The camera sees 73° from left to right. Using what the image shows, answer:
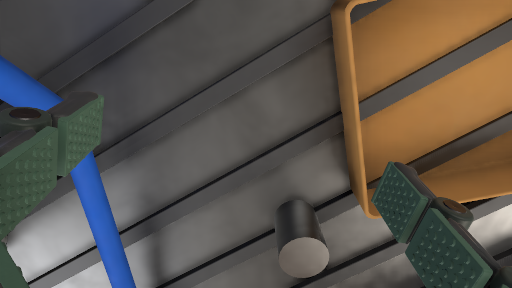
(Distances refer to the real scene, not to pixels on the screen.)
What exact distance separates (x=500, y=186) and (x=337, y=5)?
21.0cm

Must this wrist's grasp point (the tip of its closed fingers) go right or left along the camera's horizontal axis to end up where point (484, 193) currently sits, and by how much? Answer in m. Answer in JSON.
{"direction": "right", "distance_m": 0.199}

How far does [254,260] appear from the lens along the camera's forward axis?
37.7 centimetres

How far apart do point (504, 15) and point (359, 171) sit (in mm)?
173

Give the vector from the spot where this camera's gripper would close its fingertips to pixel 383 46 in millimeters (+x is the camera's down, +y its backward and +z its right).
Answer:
(-85, -120, 110)

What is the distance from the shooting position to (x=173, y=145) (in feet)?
1.063

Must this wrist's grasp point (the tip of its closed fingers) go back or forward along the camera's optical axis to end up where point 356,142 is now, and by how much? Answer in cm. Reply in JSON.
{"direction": "forward", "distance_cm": 10.6}

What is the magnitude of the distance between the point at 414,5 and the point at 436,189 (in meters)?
0.161

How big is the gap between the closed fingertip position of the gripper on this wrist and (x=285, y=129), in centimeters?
15.4

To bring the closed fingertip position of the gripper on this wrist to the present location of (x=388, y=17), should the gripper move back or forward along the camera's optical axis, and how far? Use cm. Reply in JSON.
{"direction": "forward", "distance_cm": 11.2}

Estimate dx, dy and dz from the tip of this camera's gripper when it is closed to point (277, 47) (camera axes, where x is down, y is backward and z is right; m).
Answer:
(-0.083, -0.115, 0.021)

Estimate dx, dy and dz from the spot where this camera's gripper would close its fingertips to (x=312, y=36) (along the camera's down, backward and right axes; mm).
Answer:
(-91, -112, 50)

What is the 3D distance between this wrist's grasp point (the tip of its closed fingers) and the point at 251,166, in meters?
0.156

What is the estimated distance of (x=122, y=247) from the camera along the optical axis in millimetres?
327

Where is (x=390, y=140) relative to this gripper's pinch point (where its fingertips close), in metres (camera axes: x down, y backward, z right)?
(-0.007, -0.153, 0.128)

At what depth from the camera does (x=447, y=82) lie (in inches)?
11.94

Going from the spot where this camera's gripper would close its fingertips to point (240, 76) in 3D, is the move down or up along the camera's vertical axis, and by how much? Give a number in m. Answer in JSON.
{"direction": "up", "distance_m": 0.061}

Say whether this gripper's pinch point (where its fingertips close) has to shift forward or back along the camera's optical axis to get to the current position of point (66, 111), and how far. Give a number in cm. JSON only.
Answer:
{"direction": "back", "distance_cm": 4.0}

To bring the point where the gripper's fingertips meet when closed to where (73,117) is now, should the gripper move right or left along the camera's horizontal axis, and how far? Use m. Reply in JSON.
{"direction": "left", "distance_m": 0.064}

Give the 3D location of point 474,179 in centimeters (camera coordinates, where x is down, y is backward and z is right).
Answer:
(3.2, -31.8, 19.9)
